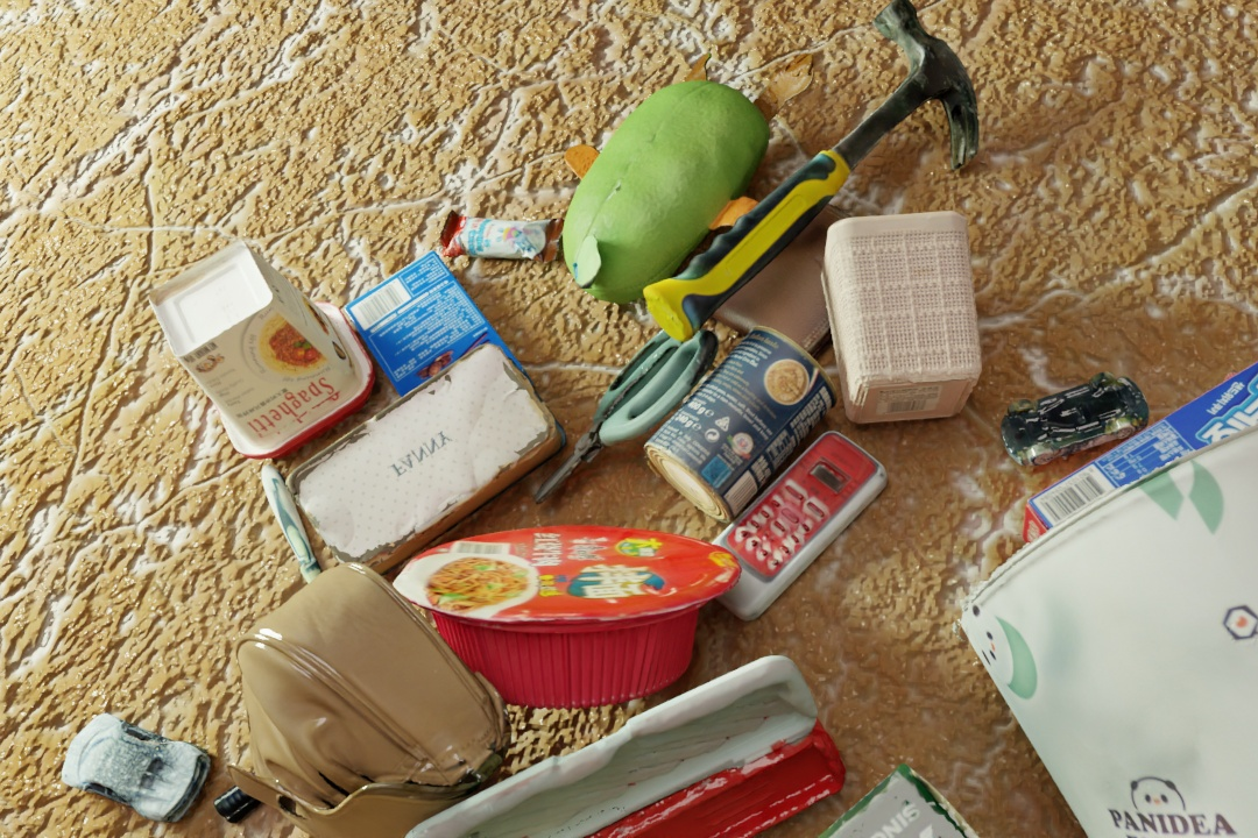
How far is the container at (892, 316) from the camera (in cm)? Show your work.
Opposite edges: (901, 214), (901, 420)
Physical size ≈ 13.4 cm
Size in pixels = 420 - 214 = 206 px
Focal length ≈ 1070 px
Depth = focal length * physical size / size in pixels = 1070 * 13.4 / 206 = 69.6 cm
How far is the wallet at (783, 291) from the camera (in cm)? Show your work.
Opposite edges: (723, 324), (838, 216)
Physical size ≈ 11.5 cm
Size in pixels = sqrt((838 - 723)^2 + (324 - 216)^2) = 158 px
Depth = focal length * physical size / size in pixels = 1070 * 11.5 / 158 = 77.9 cm
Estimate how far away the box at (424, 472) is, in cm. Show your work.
Opposite edges: (316, 536), (534, 387)
Physical size ≈ 17.8 cm
Size in pixels = sqrt((534 - 316)^2 + (536 - 387)^2) = 264 px
Depth = focal length * physical size / size in pixels = 1070 * 17.8 / 264 = 72.1 cm
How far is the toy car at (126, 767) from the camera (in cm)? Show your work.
Opposite edges: (72, 740), (199, 793)
Physical size ≈ 8.7 cm
Size in pixels = sqrt((199 - 72)^2 + (793 - 740)^2) = 138 px
Depth = focal length * physical size / size in pixels = 1070 * 8.7 / 138 = 67.5 cm
